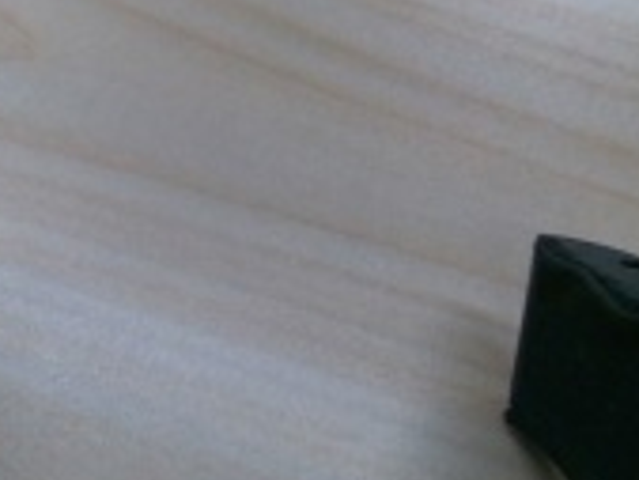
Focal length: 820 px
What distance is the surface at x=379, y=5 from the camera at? Approximately 13.6 cm.
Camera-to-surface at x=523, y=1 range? Approximately 14.2 cm.
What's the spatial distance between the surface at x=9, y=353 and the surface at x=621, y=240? Approximately 8.5 cm.
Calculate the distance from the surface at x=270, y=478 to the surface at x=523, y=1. Approximately 8.7 cm.
